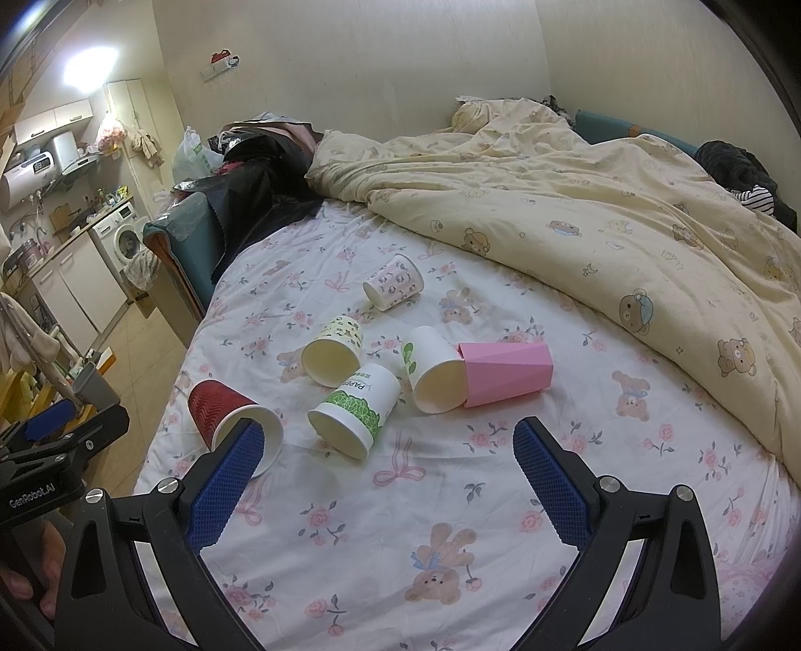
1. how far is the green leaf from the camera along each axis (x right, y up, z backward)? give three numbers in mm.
[43, -36, -288]
